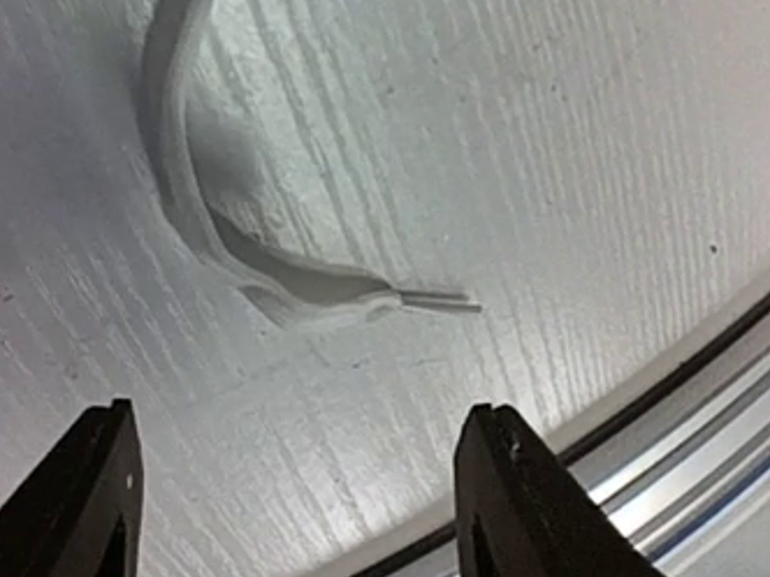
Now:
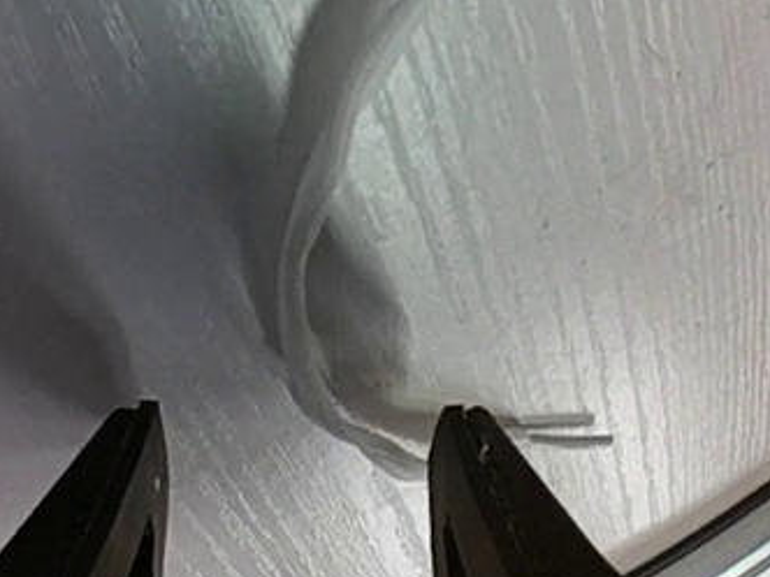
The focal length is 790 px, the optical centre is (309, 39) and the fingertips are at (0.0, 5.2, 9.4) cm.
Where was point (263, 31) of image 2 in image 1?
out of view
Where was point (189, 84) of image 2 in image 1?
out of view
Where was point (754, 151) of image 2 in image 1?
[579, 38]
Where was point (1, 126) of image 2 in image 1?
out of view
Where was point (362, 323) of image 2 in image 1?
[238, 171]
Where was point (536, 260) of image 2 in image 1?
[385, 123]
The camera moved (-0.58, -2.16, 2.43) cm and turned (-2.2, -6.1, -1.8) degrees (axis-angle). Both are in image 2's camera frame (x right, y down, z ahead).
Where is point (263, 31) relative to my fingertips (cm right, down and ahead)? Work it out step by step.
In image 1: out of view, so can't triangulate
Depth ≈ 8.5 cm
Right of the camera = (x − centre x) × depth ÷ focal length = (263 − 309) × 8.5 ÷ 790 = -0.5 cm
Down from the camera = (y − centre y) × depth ÷ focal length = (31 − 39) × 8.5 ÷ 790 = -0.1 cm
Offset = (right, down, depth) − fingertips = (-0.5, -0.1, 8.5) − (0.0, 5.2, 9.4) = (-0.5, -5.3, -0.9) cm
Between the fingers? no
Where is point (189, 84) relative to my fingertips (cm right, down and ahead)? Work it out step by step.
In image 1: out of view, so can't triangulate
Depth ≈ 8.5 cm
Right of the camera = (x − centre x) × depth ÷ focal length = (189 − 309) × 8.5 ÷ 790 = -1.3 cm
Down from the camera = (y − centre y) × depth ÷ focal length = (84 − 39) × 8.5 ÷ 790 = 0.5 cm
Offset = (right, down, depth) − fingertips = (-1.3, 0.5, 8.5) − (0.0, 5.2, 9.4) = (-1.3, -4.7, -0.9) cm
Between the fingers? no
